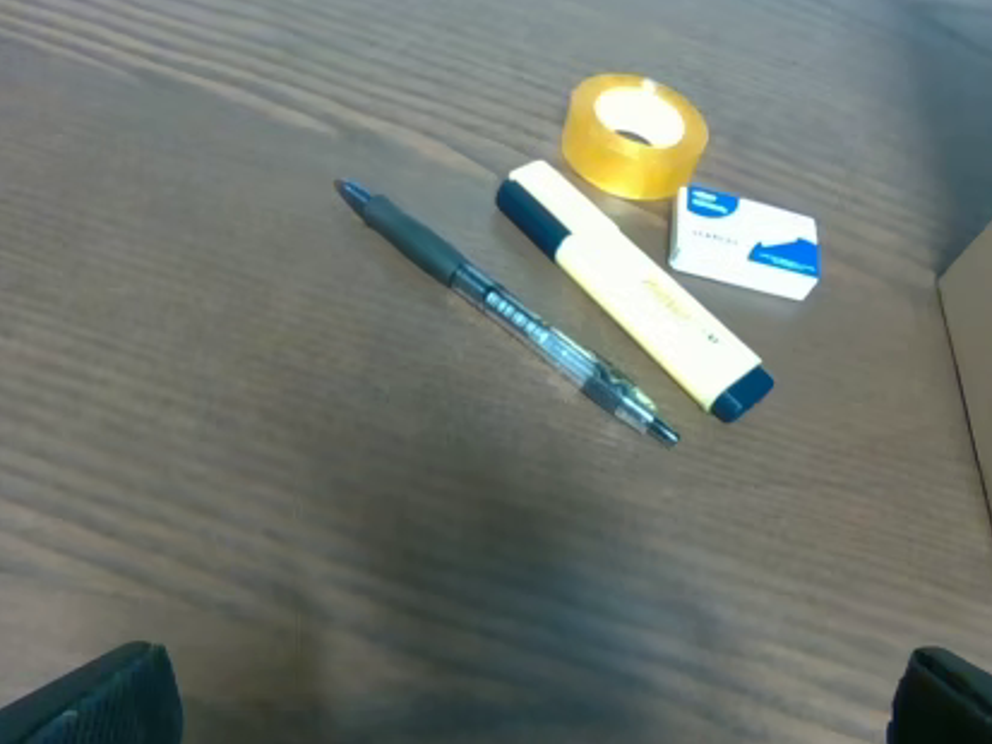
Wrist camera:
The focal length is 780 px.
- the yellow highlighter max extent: 11.5 cm
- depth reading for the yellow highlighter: 25.5 cm
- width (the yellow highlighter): 2.3 cm
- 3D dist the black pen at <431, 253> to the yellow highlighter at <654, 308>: 7.5 cm
